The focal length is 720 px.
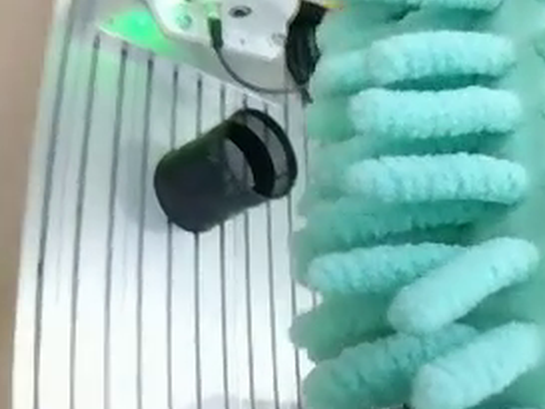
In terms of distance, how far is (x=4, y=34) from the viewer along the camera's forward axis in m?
0.47

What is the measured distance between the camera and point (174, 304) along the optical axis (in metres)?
0.72

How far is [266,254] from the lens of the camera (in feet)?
2.63

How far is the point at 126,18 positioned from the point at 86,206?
0.20 meters

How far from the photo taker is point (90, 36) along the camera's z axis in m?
0.70

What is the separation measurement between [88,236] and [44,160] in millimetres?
82

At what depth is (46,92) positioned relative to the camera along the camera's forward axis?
0.65 metres

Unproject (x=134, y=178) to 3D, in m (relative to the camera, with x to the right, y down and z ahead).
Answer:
(-0.138, -0.026, 0.713)

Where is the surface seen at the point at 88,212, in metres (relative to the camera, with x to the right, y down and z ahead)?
(-0.172, 0.007, 0.664)

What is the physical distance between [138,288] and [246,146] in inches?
6.80

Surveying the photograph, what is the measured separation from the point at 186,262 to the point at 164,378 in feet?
0.41

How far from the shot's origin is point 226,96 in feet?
2.75

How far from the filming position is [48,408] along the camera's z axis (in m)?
0.57

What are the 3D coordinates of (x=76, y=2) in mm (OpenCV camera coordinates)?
(-196, -199, 682)

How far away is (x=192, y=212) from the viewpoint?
70.8 cm

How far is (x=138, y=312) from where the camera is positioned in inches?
27.16
